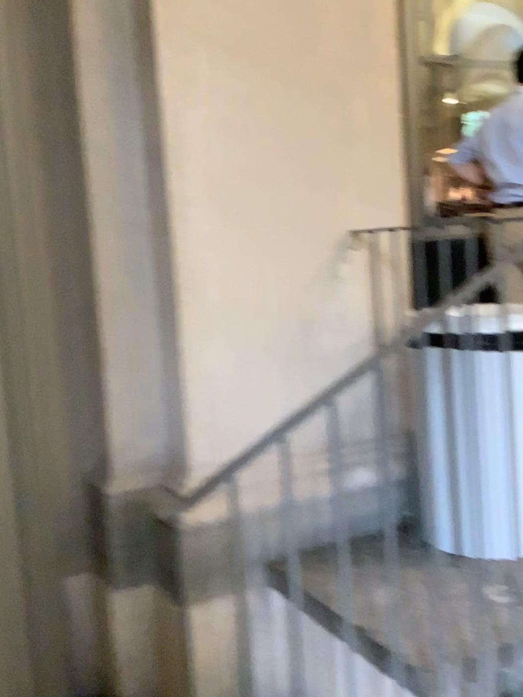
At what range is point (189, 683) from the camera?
93.5 inches

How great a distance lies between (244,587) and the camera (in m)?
2.38

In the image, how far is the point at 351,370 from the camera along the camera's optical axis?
2653mm

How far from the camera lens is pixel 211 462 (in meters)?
2.44

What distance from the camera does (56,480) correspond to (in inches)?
101

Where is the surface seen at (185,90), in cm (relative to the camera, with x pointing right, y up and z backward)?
(-23, 77, -231)

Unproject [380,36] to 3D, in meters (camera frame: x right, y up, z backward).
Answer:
(0.40, 1.06, -2.61)

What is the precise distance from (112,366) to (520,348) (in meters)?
1.23

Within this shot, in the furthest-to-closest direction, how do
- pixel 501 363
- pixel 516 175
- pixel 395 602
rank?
pixel 516 175, pixel 501 363, pixel 395 602

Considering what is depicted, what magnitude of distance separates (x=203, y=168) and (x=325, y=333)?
68 centimetres

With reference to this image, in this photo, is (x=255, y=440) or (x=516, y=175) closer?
(x=255, y=440)

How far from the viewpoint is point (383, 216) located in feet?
9.03

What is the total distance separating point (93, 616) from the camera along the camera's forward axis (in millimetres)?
2547

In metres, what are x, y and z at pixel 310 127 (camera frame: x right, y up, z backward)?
(0.16, 0.72, -2.53)

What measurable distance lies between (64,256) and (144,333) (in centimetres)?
39

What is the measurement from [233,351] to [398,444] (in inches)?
25.5

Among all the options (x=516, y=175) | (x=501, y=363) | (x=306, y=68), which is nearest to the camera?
(x=501, y=363)

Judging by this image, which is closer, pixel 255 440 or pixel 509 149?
pixel 255 440

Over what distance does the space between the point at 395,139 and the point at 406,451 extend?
1.07 metres

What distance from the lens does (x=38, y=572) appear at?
2.51m

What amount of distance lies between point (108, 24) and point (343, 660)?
1.89 m

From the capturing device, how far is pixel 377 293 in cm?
276

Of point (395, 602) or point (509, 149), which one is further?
point (509, 149)
